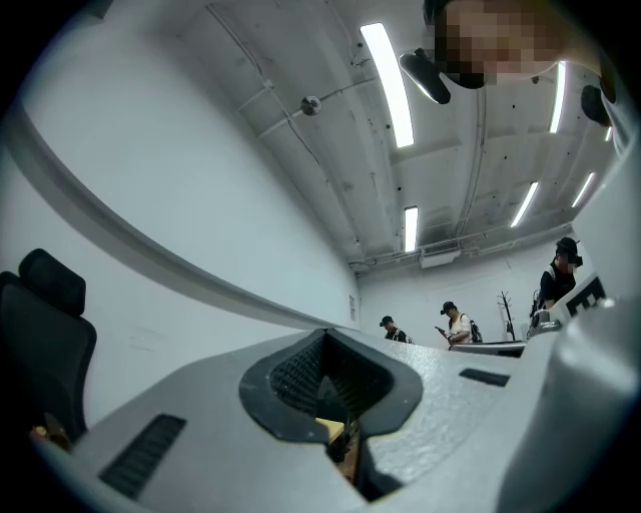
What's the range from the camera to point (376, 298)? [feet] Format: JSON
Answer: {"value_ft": 13.1}
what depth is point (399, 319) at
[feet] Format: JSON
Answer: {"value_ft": 11.4}
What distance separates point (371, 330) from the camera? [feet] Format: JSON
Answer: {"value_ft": 11.9}
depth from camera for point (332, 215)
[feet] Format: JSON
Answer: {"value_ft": 8.7}
